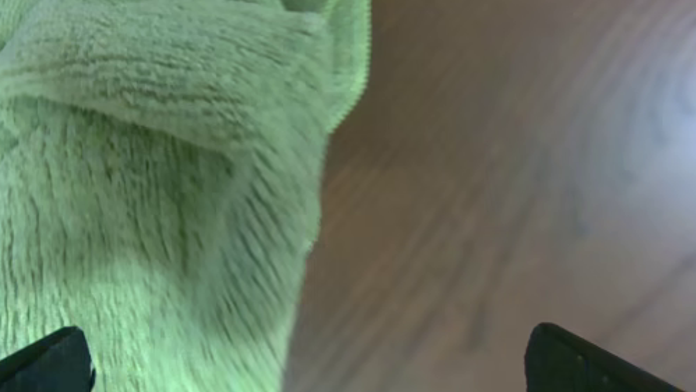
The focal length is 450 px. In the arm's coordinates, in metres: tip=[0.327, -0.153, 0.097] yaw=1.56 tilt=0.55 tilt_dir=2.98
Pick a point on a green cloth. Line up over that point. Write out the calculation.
Green cloth: pixel (120, 88)
Where the gripper would land: (290, 334)
Error right in the image ≈ -0.049 m
Error up in the image ≈ 0.067 m
Image right, in the arm's axes = (cos(yaw), sin(yaw)) = (cos(1.56), sin(1.56)) = (0.011, 1.000)
Image up, in the arm's axes = (-sin(yaw), cos(yaw)) = (-1.000, 0.011)
Move = error right * image right + error up * image up = -0.049 * (0.011, 1.000) + 0.067 * (-1.000, 0.011) = (-0.068, -0.048) m
Goal = tip + move = (0.327, -0.153) + (-0.068, -0.048) = (0.259, -0.201) m
Length of the move = sqrt((-0.068)^2 + (-0.048)^2) = 0.083 m
Lined up to begin with (within 0.02 m)? 0.083 >= 0.02, so no
